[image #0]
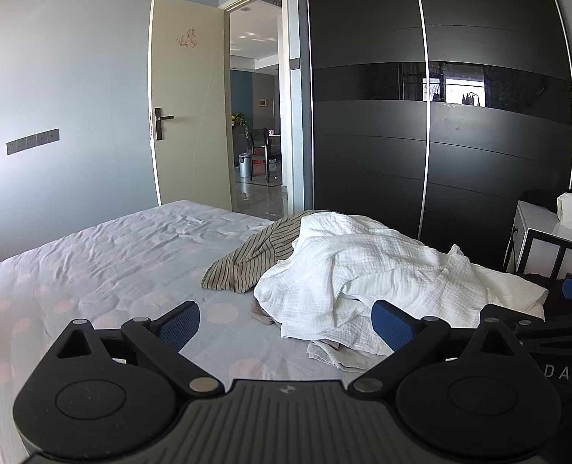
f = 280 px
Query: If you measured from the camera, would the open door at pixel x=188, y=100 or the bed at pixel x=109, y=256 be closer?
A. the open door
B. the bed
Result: B. the bed
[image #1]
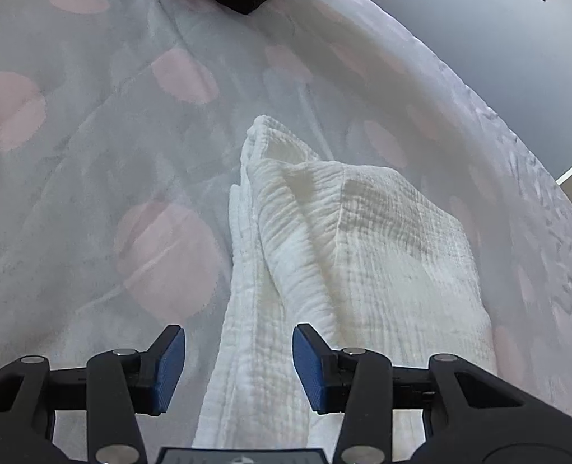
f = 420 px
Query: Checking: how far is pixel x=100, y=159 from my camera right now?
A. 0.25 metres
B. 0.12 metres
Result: A. 0.25 metres
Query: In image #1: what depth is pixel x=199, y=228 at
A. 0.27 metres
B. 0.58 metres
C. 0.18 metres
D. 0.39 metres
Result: A. 0.27 metres
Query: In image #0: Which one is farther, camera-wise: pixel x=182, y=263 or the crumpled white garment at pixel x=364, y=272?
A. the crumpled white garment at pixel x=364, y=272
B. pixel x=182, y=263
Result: B. pixel x=182, y=263
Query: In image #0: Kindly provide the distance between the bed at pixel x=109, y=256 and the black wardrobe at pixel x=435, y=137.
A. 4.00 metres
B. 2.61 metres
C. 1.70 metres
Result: C. 1.70 metres
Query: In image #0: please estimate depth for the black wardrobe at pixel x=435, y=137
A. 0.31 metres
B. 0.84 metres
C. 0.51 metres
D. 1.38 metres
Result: D. 1.38 metres
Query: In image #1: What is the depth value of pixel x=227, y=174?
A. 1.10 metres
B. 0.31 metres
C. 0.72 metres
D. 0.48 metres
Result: B. 0.31 metres
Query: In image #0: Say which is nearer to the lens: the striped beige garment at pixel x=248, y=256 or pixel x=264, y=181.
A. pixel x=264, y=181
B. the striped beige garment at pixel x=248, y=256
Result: B. the striped beige garment at pixel x=248, y=256
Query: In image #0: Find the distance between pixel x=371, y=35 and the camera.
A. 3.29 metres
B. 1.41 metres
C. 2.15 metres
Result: B. 1.41 metres
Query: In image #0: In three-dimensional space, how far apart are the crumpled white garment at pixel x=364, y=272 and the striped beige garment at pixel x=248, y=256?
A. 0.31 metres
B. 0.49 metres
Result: A. 0.31 metres
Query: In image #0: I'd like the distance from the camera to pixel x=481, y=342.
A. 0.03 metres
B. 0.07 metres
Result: B. 0.07 metres
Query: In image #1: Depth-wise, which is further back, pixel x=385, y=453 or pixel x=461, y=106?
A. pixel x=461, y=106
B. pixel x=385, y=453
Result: A. pixel x=461, y=106
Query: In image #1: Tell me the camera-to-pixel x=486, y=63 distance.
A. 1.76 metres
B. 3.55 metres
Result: A. 1.76 metres
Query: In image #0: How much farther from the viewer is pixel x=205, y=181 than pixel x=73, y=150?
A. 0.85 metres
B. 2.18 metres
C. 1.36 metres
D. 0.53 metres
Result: A. 0.85 metres
